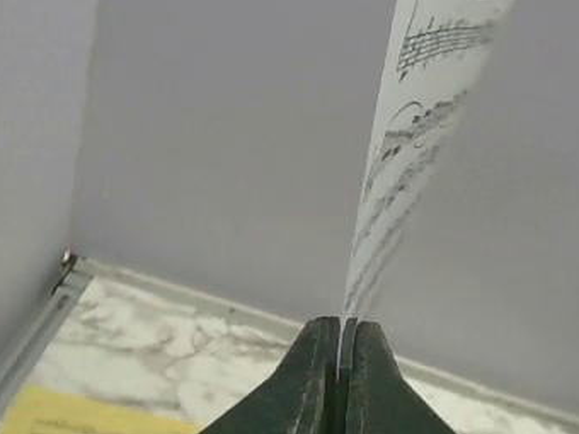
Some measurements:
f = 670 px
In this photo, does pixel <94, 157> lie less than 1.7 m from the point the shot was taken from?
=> Yep
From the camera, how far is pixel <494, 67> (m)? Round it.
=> 0.70 m
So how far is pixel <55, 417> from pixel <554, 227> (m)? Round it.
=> 0.61 m
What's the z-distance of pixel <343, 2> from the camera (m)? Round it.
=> 0.70 m
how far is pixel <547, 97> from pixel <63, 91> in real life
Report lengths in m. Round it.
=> 0.52 m
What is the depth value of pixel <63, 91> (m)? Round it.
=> 0.75 m
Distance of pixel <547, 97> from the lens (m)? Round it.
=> 0.71 m
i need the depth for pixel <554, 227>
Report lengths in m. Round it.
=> 0.79 m
